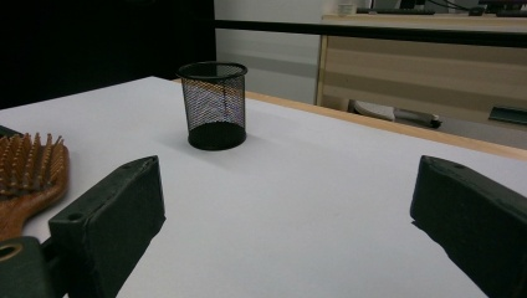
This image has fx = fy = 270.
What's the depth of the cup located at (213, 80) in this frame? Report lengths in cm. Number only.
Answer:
31
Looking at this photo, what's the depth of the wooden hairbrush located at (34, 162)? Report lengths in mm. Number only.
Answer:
282
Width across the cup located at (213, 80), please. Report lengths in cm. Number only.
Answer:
7
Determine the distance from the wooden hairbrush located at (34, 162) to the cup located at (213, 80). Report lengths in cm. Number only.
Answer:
21
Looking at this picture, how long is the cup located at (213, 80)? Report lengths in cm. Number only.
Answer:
13
